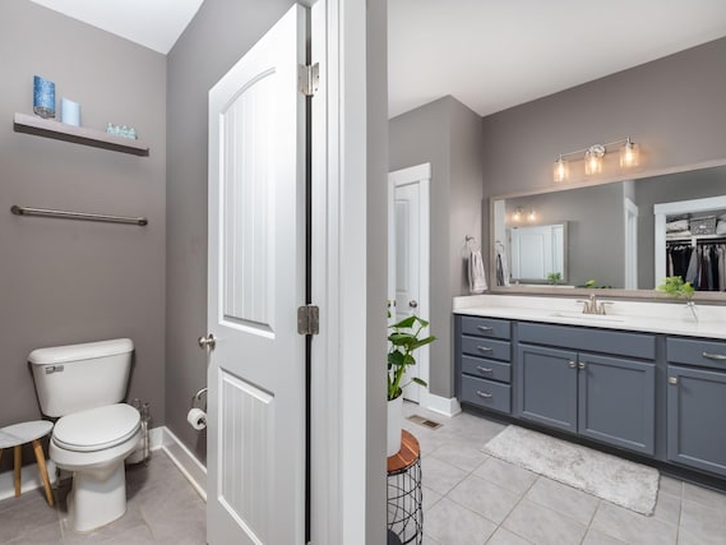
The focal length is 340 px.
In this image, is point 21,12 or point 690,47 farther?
point 690,47

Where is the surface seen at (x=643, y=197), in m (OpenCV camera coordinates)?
(2.07, -0.56, 2.50)

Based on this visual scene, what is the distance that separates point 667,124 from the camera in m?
2.38

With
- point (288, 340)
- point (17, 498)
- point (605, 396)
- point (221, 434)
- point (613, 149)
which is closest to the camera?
point (288, 340)

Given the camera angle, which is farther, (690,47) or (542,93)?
(542,93)

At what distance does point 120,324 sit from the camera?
2.09 meters

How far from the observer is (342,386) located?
92 centimetres

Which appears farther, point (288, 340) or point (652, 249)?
point (652, 249)

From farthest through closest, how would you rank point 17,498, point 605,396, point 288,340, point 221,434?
point 605,396 → point 17,498 → point 221,434 → point 288,340

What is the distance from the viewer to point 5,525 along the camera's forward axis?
59.9 inches

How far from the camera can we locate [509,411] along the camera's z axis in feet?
8.48

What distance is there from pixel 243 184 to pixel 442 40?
177 centimetres

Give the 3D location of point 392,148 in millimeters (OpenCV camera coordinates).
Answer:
(286, -1215, 3298)

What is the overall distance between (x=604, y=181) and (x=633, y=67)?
818 millimetres

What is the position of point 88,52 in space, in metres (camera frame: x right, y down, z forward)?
(-1.64, -1.31, 1.99)

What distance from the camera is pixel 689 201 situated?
2322 mm

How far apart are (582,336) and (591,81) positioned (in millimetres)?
2007

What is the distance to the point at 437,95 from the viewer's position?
2876 millimetres

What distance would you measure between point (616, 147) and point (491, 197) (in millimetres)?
988

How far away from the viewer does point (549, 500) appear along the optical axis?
1.77m

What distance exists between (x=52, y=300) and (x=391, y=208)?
260cm

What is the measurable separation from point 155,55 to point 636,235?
143 inches

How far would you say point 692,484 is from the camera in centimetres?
193
